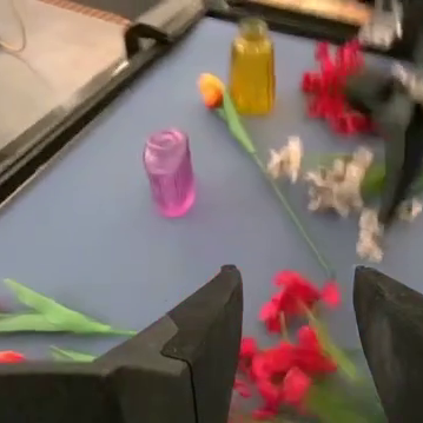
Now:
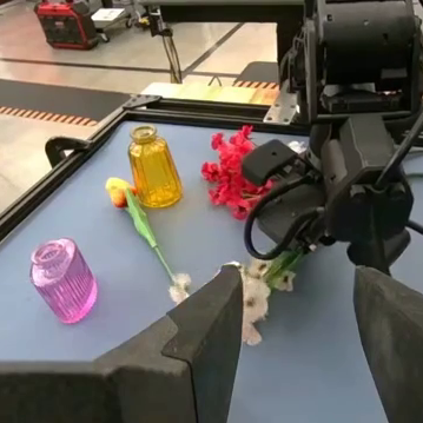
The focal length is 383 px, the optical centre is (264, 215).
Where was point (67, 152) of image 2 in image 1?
[147, 42]
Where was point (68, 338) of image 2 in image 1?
[171, 231]
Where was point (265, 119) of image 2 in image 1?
[360, 37]
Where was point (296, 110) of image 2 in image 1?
[394, 31]
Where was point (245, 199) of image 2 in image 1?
[348, 114]
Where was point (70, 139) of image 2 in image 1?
[151, 28]
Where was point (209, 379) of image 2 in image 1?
on the gripper
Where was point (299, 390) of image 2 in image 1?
hidden
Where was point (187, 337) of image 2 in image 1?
on the gripper
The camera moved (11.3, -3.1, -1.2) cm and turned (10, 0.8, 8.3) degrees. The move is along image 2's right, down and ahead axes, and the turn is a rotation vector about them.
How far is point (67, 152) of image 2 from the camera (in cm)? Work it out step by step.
Same point in image 1: (147, 42)
Lens distortion: small
With the camera's turn undone = (147, 42) rotated by (-10, -0.8, -8.3) degrees = (130, 134)
Disparity in x = 130 - 67 = 63 px
Pixels from centre = 130 - 264 = -134 px
Depth = (focal length * move right - pixels from centre * move ahead) / disparity = (383 * 11.3 - (-134) * (-1.2)) / 63 = (4327.9 - 160.8) / 63 = 4167.1 / 63 = 66.1 cm
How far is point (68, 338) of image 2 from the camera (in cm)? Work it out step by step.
Same point in image 1: (171, 231)
Lens distortion: small
With the camera's turn undone = (171, 231) rotated by (-10, -0.8, -8.3) degrees = (171, 313)
Disparity in x = 171 - 68 = 103 px
Pixels from centre = 171 - 264 = -93 px
Depth = (focal length * move right - pixels from centre * move ahead) / disparity = (383 * 11.3 - (-93) * (-1.2)) / 103 = (4327.9 - 111.6) / 103 = 4216.3 / 103 = 40.9 cm
